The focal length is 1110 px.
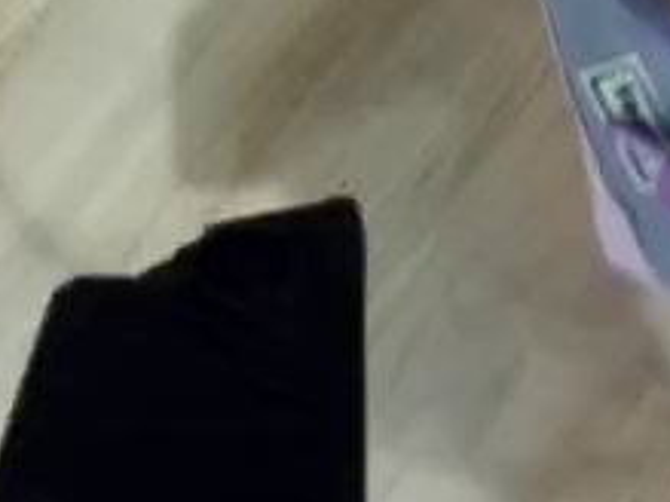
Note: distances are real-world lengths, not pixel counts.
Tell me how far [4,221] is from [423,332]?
14.0cm

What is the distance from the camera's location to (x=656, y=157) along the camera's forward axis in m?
0.292

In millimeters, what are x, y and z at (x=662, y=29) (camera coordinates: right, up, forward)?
(78, 53, 261)

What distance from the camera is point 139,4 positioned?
341 mm

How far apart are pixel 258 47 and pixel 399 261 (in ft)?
0.270

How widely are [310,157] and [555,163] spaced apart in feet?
0.257

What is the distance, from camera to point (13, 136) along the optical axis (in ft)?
1.155

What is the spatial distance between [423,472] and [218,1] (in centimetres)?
16.9

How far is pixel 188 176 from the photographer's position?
35.5cm

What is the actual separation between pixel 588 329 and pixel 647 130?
3.71 inches

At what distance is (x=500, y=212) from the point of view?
0.358 m

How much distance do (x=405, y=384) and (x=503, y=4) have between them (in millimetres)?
127

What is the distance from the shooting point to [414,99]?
1.143 feet

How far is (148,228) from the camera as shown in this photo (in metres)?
0.359

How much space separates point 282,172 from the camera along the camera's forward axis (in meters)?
0.355

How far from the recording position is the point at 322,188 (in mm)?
356

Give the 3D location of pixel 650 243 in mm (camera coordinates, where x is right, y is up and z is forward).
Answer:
(91, 2, 321)

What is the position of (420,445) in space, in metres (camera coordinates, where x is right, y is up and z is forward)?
(0.029, -0.064, 0.378)

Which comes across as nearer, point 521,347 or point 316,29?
point 316,29
